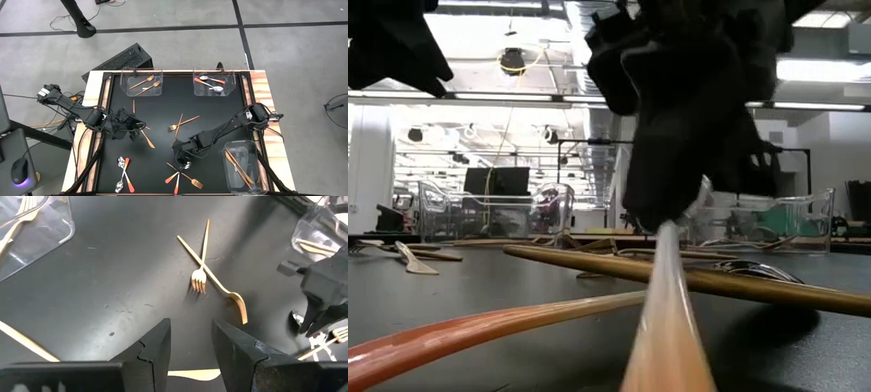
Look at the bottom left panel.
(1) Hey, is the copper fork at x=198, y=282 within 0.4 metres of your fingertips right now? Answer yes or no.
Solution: yes
